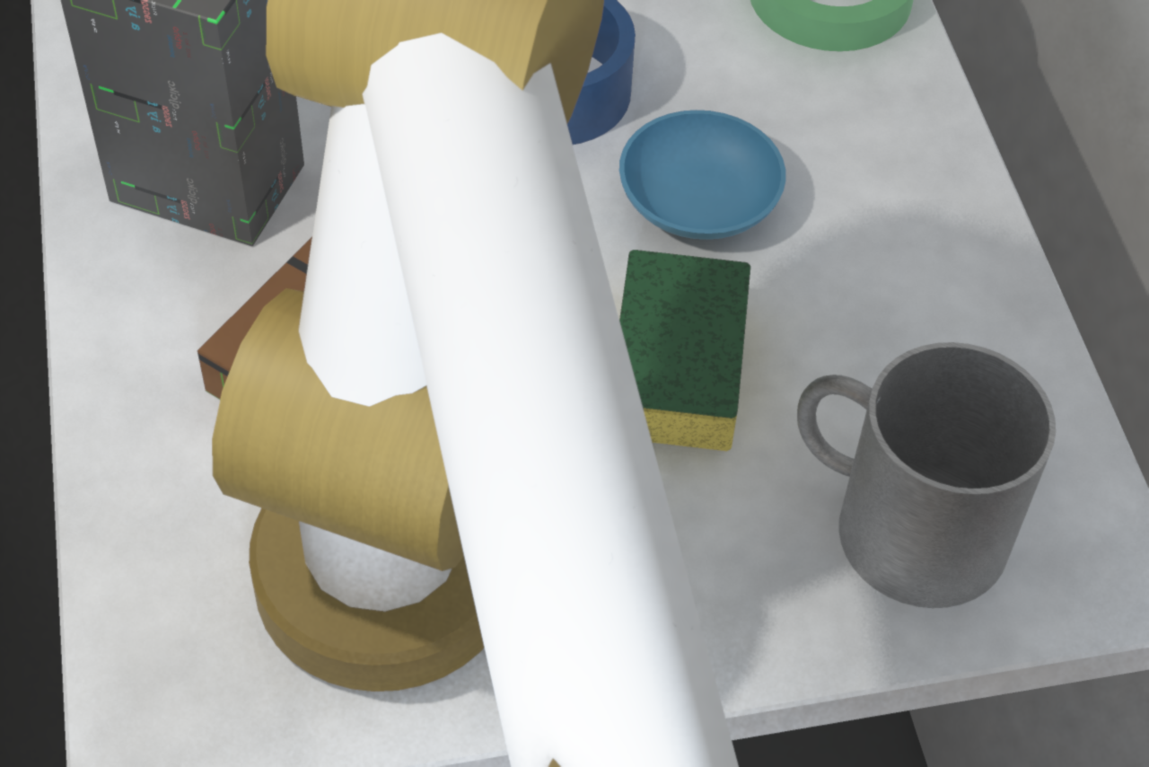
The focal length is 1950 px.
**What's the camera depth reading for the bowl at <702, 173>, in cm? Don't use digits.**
One hundred sixteen centimetres

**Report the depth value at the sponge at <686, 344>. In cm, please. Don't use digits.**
One hundred four centimetres

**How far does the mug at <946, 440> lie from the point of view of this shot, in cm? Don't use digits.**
One hundred two centimetres

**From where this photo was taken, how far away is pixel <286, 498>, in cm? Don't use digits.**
Eighty-six centimetres

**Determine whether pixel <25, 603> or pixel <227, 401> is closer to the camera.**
Pixel <227, 401>

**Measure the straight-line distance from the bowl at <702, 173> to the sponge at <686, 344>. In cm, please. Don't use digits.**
Sixteen centimetres

